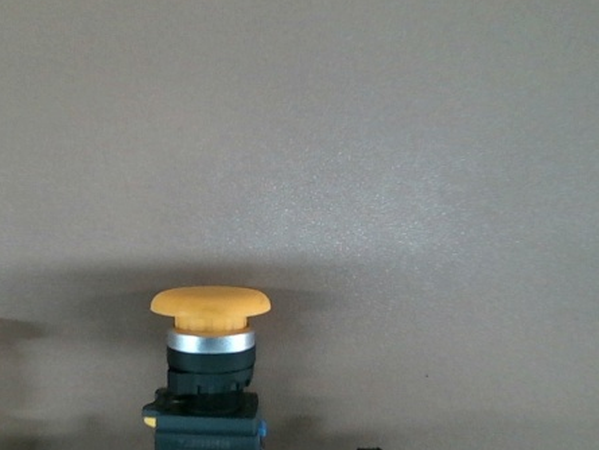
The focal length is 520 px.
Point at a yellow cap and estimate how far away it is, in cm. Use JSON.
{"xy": [202, 309], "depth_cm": 16.6}
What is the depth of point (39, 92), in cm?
19.2
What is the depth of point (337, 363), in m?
0.19
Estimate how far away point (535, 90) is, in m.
0.18
